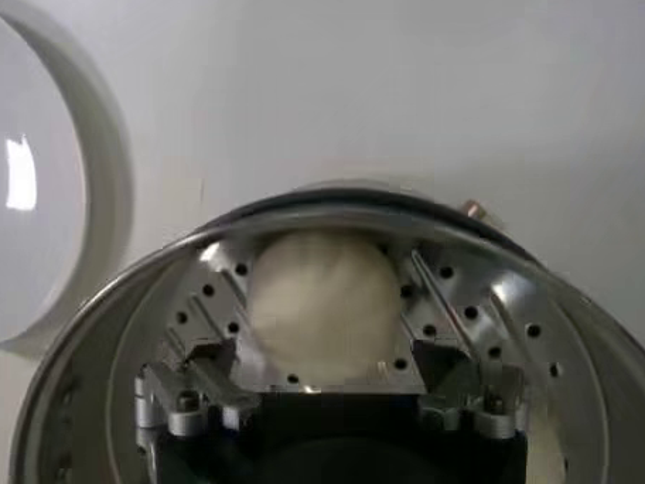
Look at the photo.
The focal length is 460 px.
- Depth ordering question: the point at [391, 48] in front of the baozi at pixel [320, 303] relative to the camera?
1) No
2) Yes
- 1)
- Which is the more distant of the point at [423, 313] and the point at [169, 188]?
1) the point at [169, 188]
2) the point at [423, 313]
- 1)
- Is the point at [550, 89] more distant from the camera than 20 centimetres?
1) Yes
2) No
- 1)
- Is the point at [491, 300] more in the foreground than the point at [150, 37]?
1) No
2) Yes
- 2)
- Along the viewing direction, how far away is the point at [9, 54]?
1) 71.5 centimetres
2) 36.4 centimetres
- 2)
